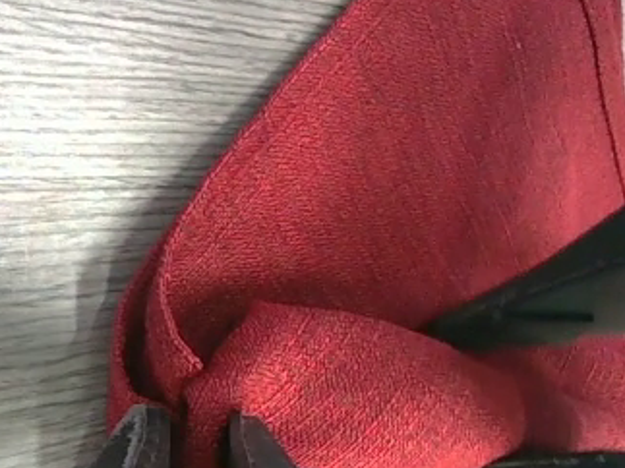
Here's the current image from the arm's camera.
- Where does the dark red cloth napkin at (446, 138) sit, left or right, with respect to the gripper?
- Right
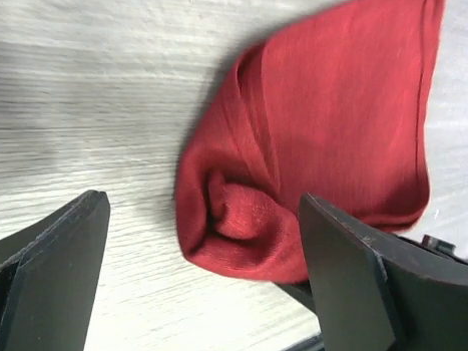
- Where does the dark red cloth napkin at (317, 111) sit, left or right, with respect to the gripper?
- Right
